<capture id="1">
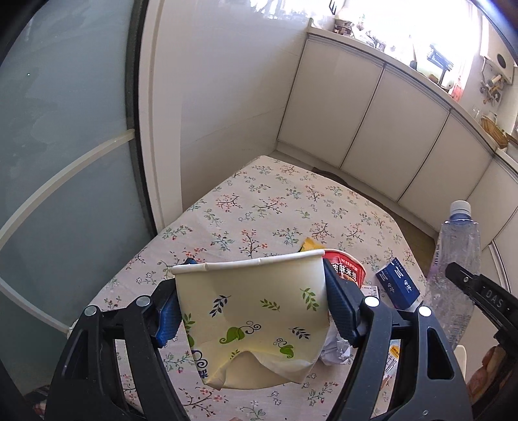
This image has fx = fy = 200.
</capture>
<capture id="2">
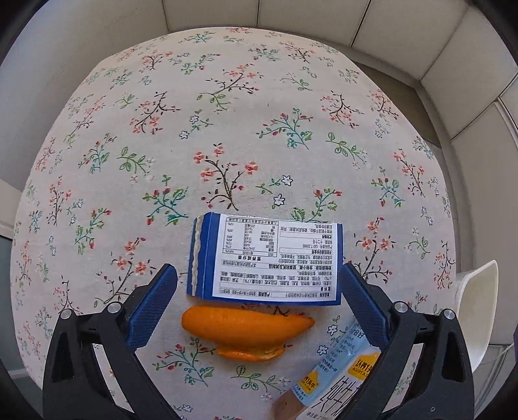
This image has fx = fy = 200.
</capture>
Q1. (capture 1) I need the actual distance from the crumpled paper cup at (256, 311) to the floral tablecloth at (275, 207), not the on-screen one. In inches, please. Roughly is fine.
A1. 14

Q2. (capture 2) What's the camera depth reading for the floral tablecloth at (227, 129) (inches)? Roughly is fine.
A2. 7

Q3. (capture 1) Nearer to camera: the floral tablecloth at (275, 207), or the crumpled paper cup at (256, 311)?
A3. crumpled paper cup

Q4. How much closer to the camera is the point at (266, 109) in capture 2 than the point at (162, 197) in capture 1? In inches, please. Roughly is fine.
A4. 5

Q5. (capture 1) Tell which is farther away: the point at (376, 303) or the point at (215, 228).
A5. point at (215, 228)

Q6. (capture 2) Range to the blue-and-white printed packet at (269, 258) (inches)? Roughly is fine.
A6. 5

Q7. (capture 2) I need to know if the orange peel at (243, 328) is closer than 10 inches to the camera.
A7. Yes.

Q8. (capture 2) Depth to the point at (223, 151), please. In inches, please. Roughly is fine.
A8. 6

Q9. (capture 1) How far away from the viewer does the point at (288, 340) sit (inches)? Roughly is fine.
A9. 3

